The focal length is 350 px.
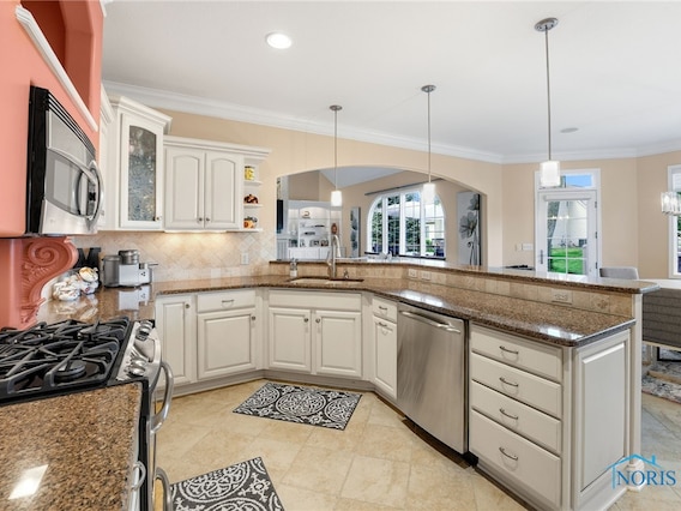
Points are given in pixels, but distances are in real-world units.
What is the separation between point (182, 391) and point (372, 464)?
70.0 inches

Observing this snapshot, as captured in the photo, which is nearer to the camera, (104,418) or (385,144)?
(104,418)

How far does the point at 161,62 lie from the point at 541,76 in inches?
123

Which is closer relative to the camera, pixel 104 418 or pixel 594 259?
pixel 104 418

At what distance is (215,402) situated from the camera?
9.61 ft

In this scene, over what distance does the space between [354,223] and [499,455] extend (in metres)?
7.10

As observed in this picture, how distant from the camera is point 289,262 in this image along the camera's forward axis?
3856 millimetres

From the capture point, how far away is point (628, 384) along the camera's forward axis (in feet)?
5.87

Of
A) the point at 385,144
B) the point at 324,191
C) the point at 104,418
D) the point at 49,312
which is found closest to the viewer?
the point at 104,418

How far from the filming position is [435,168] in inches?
200

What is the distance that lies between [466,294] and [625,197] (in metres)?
4.47

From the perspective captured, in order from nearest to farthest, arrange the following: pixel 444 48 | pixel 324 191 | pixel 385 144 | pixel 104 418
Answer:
pixel 104 418 → pixel 444 48 → pixel 385 144 → pixel 324 191

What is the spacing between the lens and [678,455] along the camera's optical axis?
2.06 meters

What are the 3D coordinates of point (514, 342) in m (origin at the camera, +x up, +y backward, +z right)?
(-0.43, -1.73, 0.87)

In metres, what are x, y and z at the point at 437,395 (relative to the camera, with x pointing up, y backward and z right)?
(-0.87, -2.19, 0.61)

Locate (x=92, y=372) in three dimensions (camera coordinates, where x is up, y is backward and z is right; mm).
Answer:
(-332, -1036, -701)

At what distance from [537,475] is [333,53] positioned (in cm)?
291

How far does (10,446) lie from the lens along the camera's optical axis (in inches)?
27.0

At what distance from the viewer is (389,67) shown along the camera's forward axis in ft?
9.36

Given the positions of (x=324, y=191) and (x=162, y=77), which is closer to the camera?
(x=162, y=77)

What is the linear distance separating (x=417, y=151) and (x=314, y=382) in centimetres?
338

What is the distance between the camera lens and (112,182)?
108 inches

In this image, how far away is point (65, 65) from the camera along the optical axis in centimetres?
176
